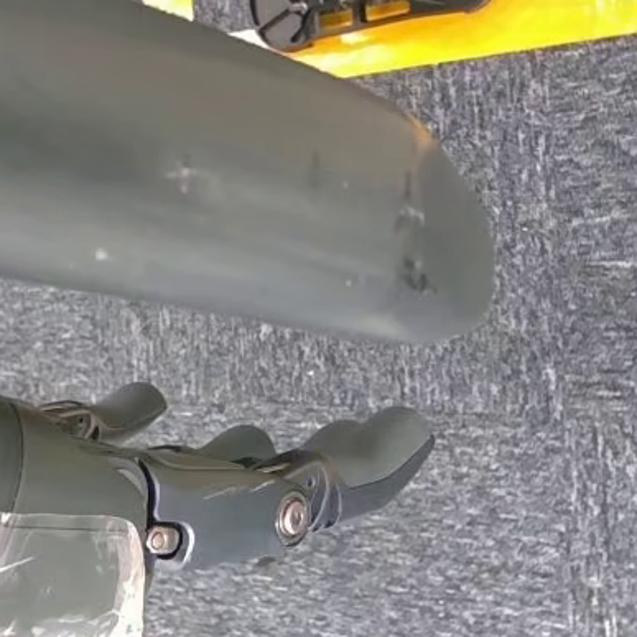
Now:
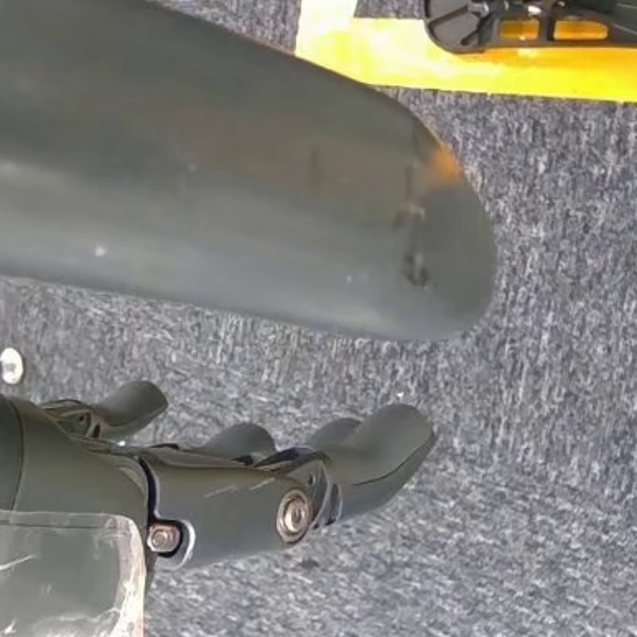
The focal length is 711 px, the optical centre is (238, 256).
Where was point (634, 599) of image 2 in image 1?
[554, 499]
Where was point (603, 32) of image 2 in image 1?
[406, 7]
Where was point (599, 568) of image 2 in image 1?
[519, 480]
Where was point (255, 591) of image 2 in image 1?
[221, 606]
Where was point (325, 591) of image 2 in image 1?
[286, 584]
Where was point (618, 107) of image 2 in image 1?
[434, 69]
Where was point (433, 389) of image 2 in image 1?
[339, 359]
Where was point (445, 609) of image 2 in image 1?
[398, 564]
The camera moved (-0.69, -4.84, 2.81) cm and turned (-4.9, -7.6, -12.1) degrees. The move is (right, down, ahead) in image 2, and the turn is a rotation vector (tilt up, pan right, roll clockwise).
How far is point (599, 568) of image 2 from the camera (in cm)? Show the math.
Same point in image 1: (519, 480)
Lens distortion: small
Corrected for the turn = (519, 480) rotated by (4.9, 7.6, 12.1) degrees = (574, 491)
Disparity in y = 491 − 568 = -77 px
Pixels from centre = 491 − 256 = 235 px
Depth = (focal length × move down − pixels from centre × move ahead) / disparity = (711 × (-4.84) − 235 × 2.81) / (-77) = (-3441.24 − 660.35) / (-77) = -4101.59 / (-77) = 53.3 cm
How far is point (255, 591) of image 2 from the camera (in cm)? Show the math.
Same point in image 1: (221, 606)
Lens distortion: small
Corrected for the turn = (221, 606) rotated by (4.9, 7.6, 12.1) degrees = (250, 532)
Disparity in y = 532 − 591 = -59 px
Pixels from centre = 532 − 256 = 276 px
Depth = (focal length × move down − pixels from centre × move ahead) / disparity = (711 × (-4.84) − 276 × 2.81) / (-59) = (-3441.24 − 775.56) / (-59) = -4216.8 / (-59) = 71.5 cm
